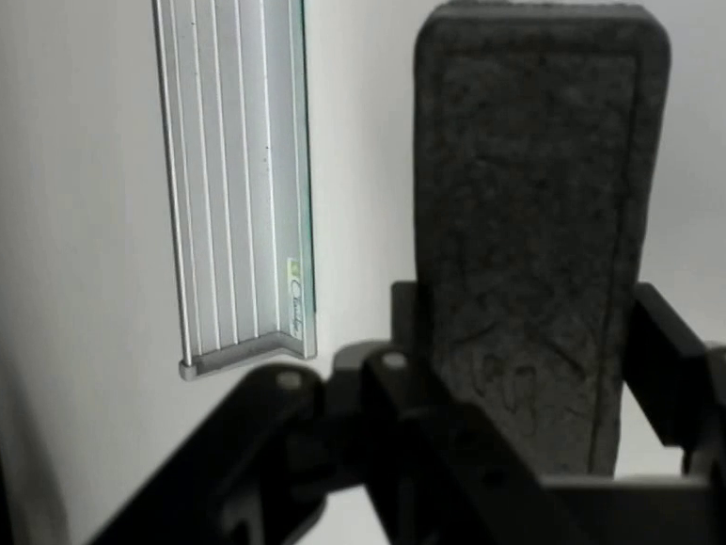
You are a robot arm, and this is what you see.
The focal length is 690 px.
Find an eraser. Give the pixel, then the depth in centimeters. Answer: (539, 171), 13.8 cm
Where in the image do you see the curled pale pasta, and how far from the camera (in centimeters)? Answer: I can't tell, because I don't see any curled pale pasta.
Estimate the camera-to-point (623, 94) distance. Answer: ~13.0 cm
